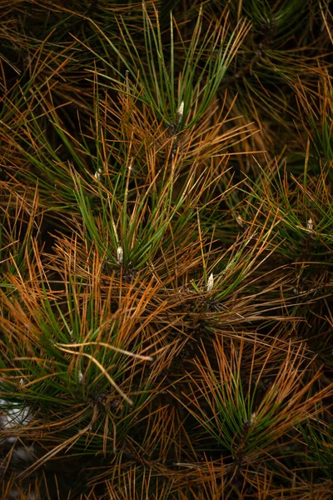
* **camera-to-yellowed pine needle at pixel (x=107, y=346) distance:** 944 mm
